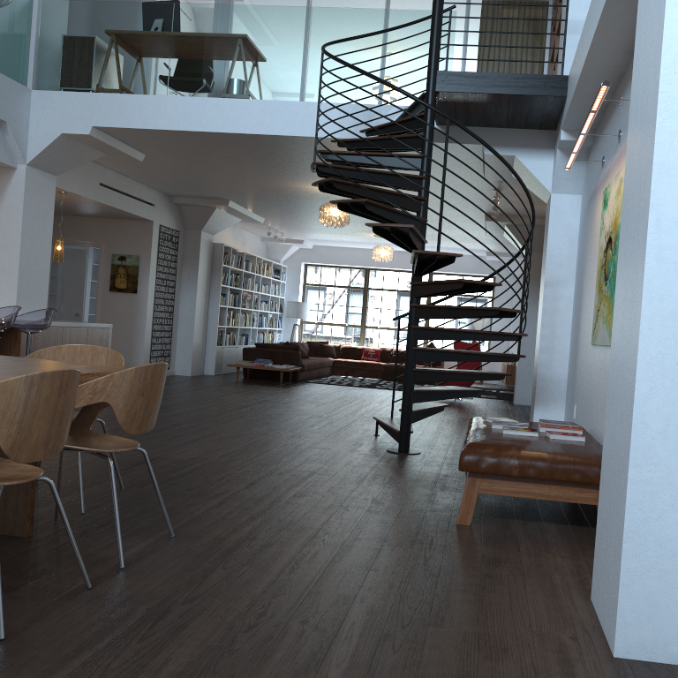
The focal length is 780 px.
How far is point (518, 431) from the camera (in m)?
5.027
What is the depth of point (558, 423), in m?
5.606
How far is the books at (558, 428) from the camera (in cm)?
531.3
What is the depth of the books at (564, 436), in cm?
498.4
